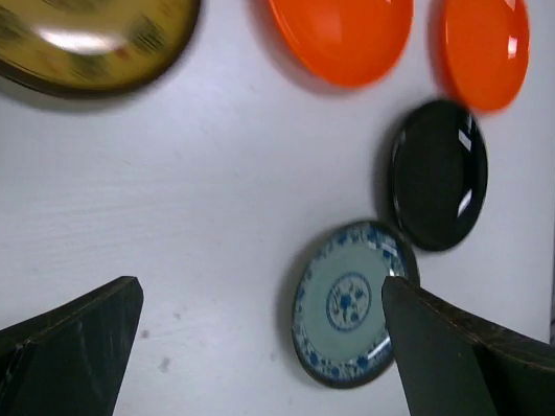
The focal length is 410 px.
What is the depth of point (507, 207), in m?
0.493
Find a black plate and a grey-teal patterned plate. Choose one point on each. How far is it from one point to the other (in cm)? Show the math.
Black plate: pixel (438, 174), depth ≈ 40.7 cm
Grey-teal patterned plate: pixel (339, 327), depth ≈ 36.3 cm
Offset across the image ≈ 17.9 cm
Depth offset = 40.7 − 36.3 = 4.4 cm
Straight-line distance = √(offset across the image² + depth offset²) = √(17.9² + 4.4²) = 18.4 cm
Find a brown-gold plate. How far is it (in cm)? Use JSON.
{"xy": [65, 40], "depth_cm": 22.7}
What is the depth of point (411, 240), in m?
0.387
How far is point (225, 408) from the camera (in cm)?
31.3
